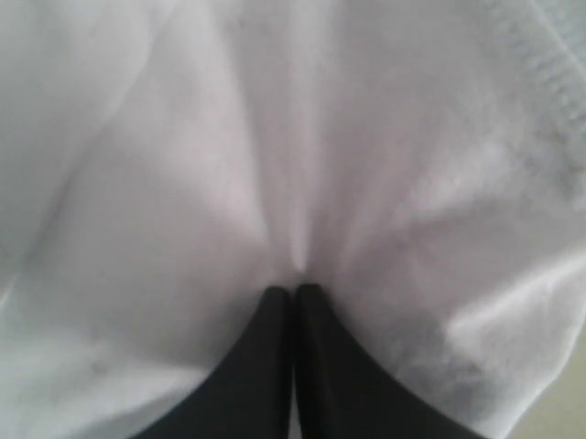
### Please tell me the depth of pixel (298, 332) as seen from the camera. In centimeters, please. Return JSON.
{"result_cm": 10.3}

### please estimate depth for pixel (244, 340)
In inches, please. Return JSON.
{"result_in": 3.5}

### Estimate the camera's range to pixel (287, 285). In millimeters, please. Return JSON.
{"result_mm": 122}

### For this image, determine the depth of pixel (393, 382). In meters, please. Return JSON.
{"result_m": 0.075}

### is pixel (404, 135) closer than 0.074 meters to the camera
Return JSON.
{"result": false}

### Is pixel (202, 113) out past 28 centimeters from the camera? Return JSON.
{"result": false}

